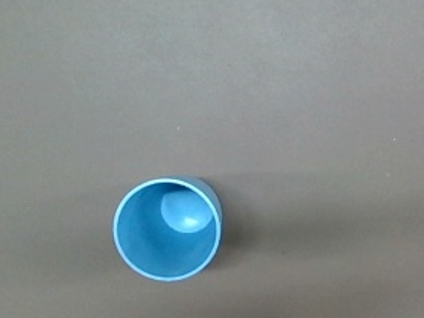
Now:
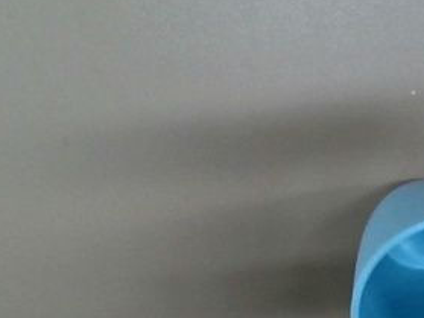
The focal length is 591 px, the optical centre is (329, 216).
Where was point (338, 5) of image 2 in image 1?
[132, 78]
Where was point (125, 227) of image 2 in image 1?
[4, 205]
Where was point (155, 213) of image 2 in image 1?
[24, 196]
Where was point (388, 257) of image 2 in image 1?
[169, 226]
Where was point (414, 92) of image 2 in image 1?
[178, 126]
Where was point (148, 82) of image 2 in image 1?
[22, 118]
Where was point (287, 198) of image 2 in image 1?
[106, 188]
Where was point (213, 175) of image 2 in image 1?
[60, 173]
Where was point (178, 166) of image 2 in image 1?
[39, 167]
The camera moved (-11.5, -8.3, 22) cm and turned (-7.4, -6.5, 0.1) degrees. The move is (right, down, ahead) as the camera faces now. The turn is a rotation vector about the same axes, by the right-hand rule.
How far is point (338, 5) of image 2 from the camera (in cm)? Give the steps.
Match in image 1: (132, 78)
Lens distortion: small
Corrected for the turn = (132, 78) rotated by (7.4, 6.5, -0.1) degrees = (198, 1)
Shift in x = 198 − 338 = -140 px
Pixels from centre = 198 − 329 = -131 px
Depth = (focal length × move right − pixels from centre × move ahead) / shift = (591 × (-11.5) − (-131) × 22) / (-140) = (-6796.5 − (-2882)) / (-140) = -3914.5 / (-140) = 28.0 cm
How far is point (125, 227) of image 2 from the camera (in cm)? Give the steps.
Match in image 1: (4, 205)
Lens distortion: small
Corrected for the turn = (4, 205) rotated by (7.4, 6.5, -0.1) degrees = (84, 131)
Shift in y = 131 − 227 = -96 px
Pixels from centre = 131 − 216 = -85 px
Depth = (focal length × move down − pixels from centre × move ahead) / shift = (591 × (-8.3) − (-85) × 22) / (-96) = (-4905.3 − (-1870)) / (-96) = -3035.3 / (-96) = 31.6 cm
